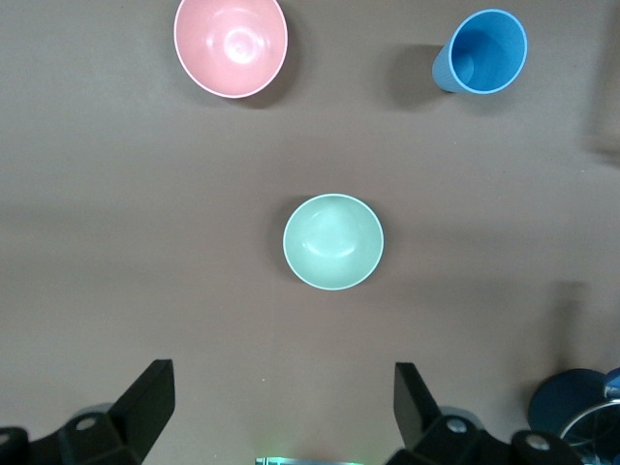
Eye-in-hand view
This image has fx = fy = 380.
Is the pink bowl at 231,43 at a distance of less than 30 cm from the tips of the gripper fingers? (Y/N) Answer: N
Relative to my fingertips, how far to the side is the green bowl at 332,242, in centimeters? Answer: right by 4.4
how far do I still have to push forward to be even with the green bowl at 332,242
Report lengths in centimeters. Digits only. Answer: 39.3
